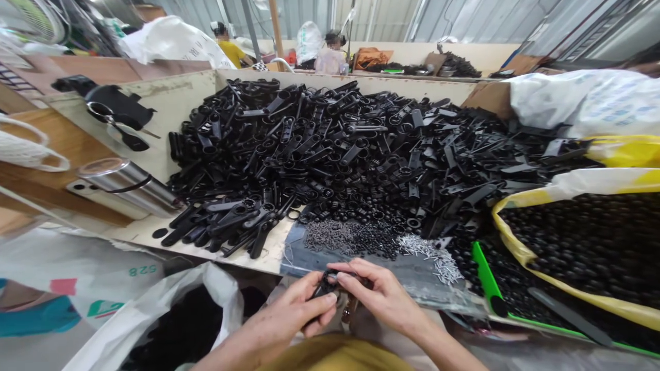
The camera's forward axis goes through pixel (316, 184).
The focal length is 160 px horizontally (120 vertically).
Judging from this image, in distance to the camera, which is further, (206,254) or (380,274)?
(206,254)

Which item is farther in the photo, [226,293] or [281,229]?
[226,293]

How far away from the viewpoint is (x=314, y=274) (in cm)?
26.6

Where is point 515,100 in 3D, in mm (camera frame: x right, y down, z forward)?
(503, -284, 412)

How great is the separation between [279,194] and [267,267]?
8.29 inches

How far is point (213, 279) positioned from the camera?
1.423ft

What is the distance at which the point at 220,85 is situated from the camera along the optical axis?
1.685 ft

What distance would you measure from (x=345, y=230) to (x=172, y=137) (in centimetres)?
53.3

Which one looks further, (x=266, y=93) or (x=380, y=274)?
(x=266, y=93)

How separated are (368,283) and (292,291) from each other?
120 millimetres

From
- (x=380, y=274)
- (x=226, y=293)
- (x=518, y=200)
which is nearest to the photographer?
(x=380, y=274)

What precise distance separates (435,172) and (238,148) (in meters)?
0.517

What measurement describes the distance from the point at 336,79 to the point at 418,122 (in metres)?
0.283

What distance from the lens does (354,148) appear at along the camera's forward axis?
0.378 metres

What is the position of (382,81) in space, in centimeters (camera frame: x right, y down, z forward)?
(17.8, -37.5, 44.6)

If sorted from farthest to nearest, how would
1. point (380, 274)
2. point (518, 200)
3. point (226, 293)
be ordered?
point (226, 293) → point (518, 200) → point (380, 274)

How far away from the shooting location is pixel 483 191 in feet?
1.095

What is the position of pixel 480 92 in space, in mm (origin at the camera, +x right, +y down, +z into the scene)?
(430, -322, 429)

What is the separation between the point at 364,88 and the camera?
0.462 metres

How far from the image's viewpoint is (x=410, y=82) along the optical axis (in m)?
0.439

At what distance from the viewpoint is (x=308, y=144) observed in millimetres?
380

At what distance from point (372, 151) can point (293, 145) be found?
0.206 metres

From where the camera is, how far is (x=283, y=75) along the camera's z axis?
0.468 metres
